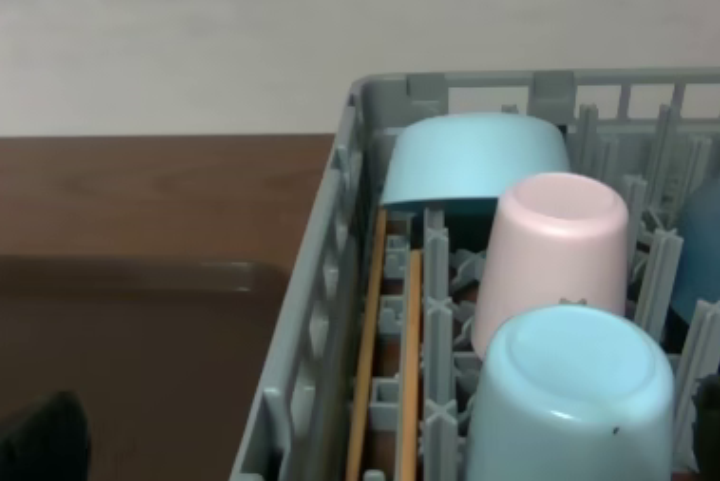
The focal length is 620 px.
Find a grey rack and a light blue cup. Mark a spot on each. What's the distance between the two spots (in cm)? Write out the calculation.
Grey rack: pixel (656, 156), depth: about 43.8 cm
Light blue cup: pixel (567, 466), depth: about 17.6 cm
Offset across the image: about 18.3 cm
Depth offset = 43.8 - 17.6 = 26.2 cm
Straight-line distance = sqrt(offset across the image^2 + depth offset^2) = sqrt(18.3^2 + 26.2^2) = 32.0 cm
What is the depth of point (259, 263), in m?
0.424
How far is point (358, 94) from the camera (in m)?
0.433
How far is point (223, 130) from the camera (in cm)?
63.7
